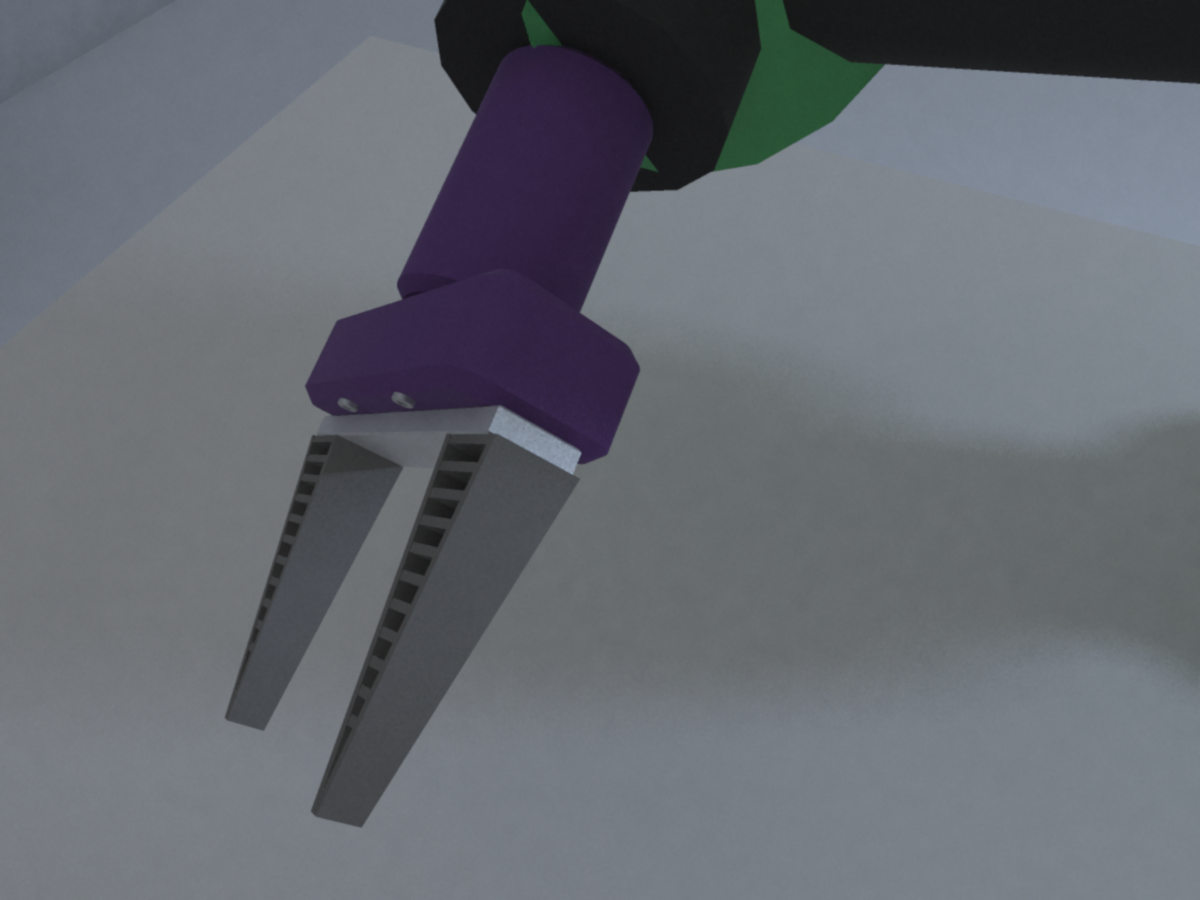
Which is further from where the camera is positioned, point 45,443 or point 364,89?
point 364,89

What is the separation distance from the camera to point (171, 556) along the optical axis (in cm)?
37.5

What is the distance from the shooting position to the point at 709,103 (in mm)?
220

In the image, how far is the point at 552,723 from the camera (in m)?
0.330

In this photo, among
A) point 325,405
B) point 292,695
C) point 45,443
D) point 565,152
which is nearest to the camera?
point 565,152

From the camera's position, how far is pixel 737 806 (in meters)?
0.311

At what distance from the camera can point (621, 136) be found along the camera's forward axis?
0.719 ft

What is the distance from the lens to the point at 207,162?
5.621ft

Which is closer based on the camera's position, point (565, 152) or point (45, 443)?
point (565, 152)

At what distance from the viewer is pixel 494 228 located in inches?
8.02

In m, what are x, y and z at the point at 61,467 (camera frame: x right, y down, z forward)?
(-0.239, 0.008, 0.404)

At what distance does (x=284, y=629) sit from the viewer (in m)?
0.227

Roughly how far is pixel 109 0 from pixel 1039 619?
2.270 meters

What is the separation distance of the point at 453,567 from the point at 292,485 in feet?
0.833

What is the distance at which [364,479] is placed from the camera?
239mm

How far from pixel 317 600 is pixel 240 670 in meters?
0.025

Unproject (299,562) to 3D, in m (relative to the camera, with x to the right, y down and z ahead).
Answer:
(-0.076, 0.028, 0.229)

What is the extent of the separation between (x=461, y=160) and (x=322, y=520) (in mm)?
96

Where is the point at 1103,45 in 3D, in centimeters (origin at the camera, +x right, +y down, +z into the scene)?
(11.4, -9.2, 20.7)

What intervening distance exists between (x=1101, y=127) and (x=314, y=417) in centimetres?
179.5

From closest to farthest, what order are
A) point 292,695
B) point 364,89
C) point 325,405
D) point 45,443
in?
point 325,405 < point 292,695 < point 45,443 < point 364,89

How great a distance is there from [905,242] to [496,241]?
0.342m
